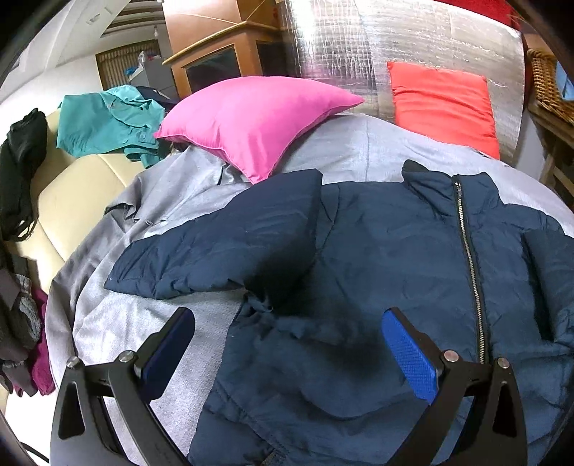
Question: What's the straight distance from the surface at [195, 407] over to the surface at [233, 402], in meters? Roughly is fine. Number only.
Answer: 0.05

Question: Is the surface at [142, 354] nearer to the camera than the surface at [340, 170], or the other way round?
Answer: surface at [142, 354]

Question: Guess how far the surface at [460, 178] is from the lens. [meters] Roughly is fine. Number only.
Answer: 0.24

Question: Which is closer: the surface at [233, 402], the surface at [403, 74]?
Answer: surface at [233, 402]

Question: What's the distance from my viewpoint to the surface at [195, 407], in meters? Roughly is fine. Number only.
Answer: 0.15

